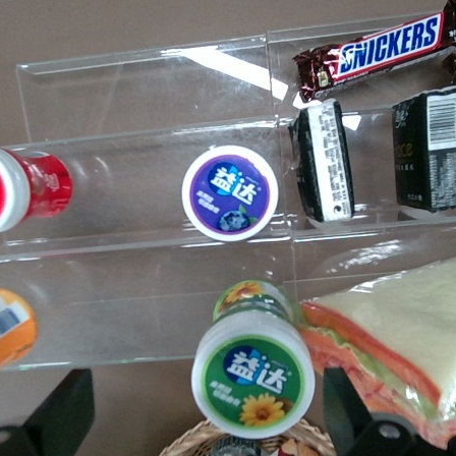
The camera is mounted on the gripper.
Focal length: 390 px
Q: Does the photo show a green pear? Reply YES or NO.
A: NO.
Q: Where in the image do you see any gum, and how far from the camera (in centimetres)?
A: (252, 373), 17.2 centimeters
